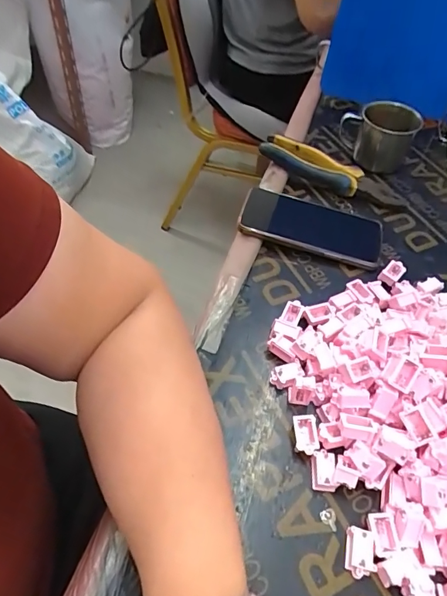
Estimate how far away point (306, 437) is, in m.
0.335
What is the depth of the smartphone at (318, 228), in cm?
49.0
